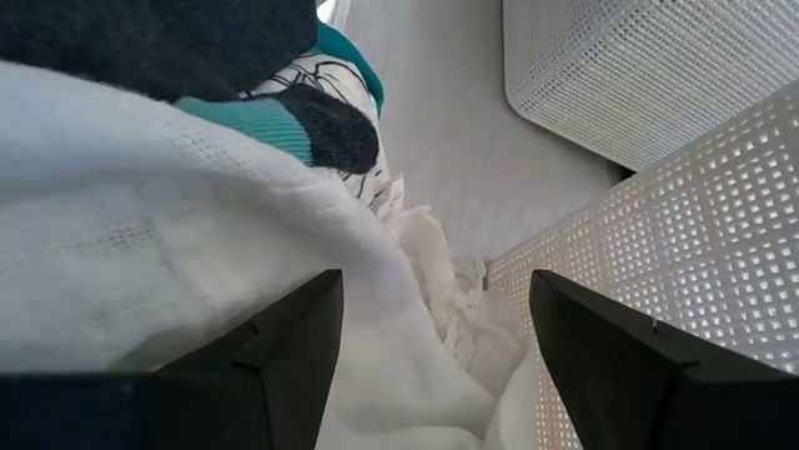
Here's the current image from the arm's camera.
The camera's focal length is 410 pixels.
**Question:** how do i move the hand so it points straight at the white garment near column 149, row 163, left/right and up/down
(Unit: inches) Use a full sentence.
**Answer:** The sideways and vertical offset from the gripper's axis to the white garment near column 149, row 163 is 2 inches to the left and 2 inches up.

